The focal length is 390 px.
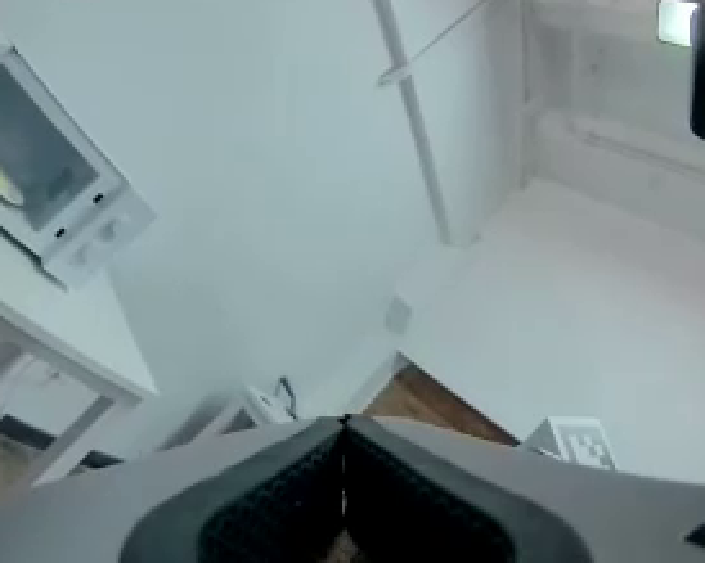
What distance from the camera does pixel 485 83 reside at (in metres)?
1.83

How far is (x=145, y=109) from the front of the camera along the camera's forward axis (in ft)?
3.16

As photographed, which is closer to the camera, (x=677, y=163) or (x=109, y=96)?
(x=109, y=96)

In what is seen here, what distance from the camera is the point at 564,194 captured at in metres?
2.46

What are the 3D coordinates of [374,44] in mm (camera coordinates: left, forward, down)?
(-90, 1354, -929)

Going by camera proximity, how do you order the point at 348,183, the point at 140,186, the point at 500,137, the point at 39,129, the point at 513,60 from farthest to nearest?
the point at 500,137, the point at 513,60, the point at 348,183, the point at 140,186, the point at 39,129

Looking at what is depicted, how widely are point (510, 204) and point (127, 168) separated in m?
2.34

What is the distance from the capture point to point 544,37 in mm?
1890

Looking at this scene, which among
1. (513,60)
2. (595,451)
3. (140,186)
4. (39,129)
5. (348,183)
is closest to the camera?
(595,451)

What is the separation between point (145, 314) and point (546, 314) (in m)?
2.00

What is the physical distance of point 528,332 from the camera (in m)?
2.07

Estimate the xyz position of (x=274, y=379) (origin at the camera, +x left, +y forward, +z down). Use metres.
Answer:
(0.390, 1.935, 0.496)

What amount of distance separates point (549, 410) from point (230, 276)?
5.433 feet

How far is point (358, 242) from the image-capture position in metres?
1.86

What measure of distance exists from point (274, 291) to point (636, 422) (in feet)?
6.13

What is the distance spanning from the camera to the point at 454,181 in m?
2.06

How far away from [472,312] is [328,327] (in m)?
0.85

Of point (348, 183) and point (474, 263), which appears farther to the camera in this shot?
point (474, 263)

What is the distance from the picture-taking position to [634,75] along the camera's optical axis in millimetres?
1715

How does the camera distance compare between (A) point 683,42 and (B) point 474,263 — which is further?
(B) point 474,263

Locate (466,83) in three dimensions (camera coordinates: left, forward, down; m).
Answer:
(-0.581, 1.739, -0.977)

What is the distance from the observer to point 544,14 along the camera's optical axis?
1745 mm

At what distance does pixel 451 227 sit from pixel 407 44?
1135 mm
